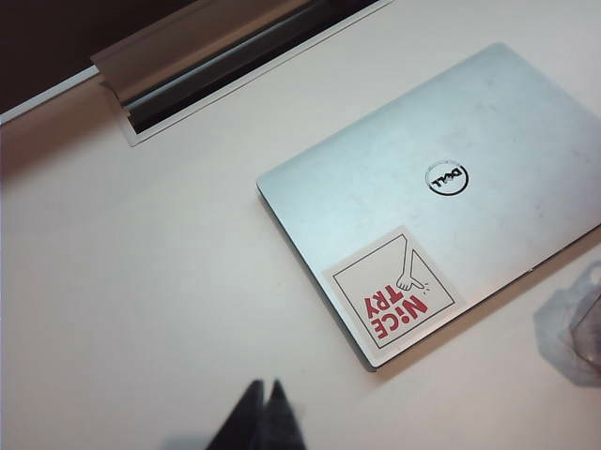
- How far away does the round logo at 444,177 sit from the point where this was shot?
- Close to 42.1 cm.
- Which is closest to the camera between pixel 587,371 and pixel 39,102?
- Pixel 587,371 is nearer the lens.
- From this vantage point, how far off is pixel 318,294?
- 40.7 cm from the camera.
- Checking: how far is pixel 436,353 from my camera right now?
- I'd say 36.7 cm.
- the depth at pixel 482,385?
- About 35.1 cm.
